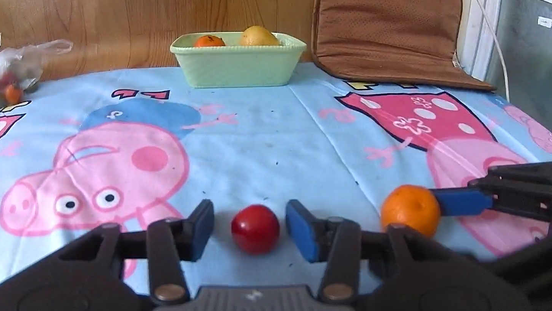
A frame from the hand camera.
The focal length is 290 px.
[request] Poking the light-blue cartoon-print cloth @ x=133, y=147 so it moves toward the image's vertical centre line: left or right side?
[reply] left
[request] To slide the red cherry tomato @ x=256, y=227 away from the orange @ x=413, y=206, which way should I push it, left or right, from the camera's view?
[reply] left
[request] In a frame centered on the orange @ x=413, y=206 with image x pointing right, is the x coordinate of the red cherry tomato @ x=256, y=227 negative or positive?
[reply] negative
